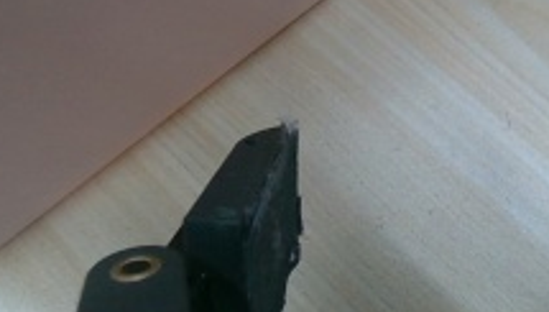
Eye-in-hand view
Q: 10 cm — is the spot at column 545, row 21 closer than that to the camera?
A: No
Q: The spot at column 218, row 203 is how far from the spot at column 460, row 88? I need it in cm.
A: 10.1
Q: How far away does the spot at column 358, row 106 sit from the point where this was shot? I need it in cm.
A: 15.4
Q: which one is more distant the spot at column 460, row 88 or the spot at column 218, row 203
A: spot at column 460, row 88
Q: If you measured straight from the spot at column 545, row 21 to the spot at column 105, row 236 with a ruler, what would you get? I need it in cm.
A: 13.9
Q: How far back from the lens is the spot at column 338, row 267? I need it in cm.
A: 13.8
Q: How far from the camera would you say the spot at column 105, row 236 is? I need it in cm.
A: 14.7
